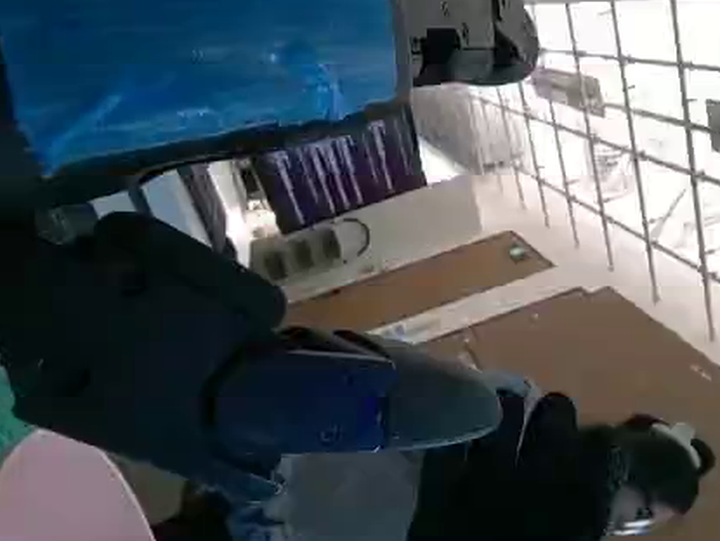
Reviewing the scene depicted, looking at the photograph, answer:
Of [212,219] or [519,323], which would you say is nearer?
[212,219]

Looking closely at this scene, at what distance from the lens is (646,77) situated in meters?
3.748

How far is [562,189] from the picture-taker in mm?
4963

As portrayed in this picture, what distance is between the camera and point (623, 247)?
14.634ft

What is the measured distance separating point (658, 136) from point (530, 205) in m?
1.724

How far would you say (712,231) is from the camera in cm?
366.7

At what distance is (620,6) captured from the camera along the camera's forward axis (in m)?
3.759

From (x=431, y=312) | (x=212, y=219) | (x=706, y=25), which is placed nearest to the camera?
(x=212, y=219)

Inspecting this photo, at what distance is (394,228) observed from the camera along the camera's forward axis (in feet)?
17.781

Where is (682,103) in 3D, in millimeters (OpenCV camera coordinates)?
(1739, -901, 3497)

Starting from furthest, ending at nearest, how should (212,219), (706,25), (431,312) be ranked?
1. (431,312)
2. (706,25)
3. (212,219)

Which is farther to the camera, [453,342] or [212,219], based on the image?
[453,342]

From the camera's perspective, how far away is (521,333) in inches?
153.80

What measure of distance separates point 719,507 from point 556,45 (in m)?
3.229

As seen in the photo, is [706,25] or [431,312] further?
[431,312]

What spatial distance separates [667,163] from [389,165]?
2.901 m

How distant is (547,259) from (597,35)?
153.9 centimetres

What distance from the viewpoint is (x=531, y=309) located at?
13.460 ft

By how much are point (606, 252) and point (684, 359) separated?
1452 mm

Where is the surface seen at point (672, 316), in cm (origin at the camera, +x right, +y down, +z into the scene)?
(174.3, 25.8, 368.9)

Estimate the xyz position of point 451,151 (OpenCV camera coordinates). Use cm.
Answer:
(78.3, -100.8, 569.4)

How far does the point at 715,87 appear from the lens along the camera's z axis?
3.236 metres

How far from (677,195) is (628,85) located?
71.3 cm
